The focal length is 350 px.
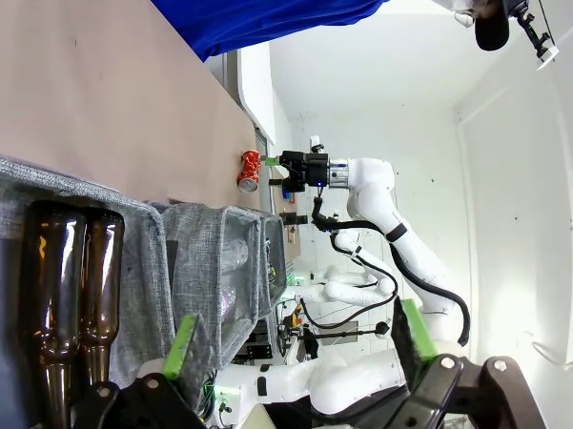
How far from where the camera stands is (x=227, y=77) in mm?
1080

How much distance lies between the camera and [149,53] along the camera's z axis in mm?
461

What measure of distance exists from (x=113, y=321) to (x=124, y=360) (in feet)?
0.28

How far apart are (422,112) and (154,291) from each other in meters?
4.00

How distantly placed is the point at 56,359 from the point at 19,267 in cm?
8.0

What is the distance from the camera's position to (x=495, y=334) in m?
3.01

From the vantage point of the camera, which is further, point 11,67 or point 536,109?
point 536,109

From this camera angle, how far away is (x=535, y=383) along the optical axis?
84.86 inches

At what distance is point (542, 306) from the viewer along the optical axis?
218.2 centimetres

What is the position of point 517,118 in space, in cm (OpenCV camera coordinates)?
(193.2, -81.4, 238.1)

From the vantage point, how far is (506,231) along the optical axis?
2786mm

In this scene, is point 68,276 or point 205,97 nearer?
point 68,276

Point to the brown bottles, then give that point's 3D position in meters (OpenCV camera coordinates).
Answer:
(71, 304), at (-0.169, 0.070, 0.229)

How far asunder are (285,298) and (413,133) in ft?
8.70

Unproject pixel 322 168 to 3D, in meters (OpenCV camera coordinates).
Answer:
(0.095, -0.121, 0.900)

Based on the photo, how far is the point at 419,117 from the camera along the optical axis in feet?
12.23

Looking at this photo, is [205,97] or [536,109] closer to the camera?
[205,97]

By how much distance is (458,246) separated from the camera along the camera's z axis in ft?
11.97
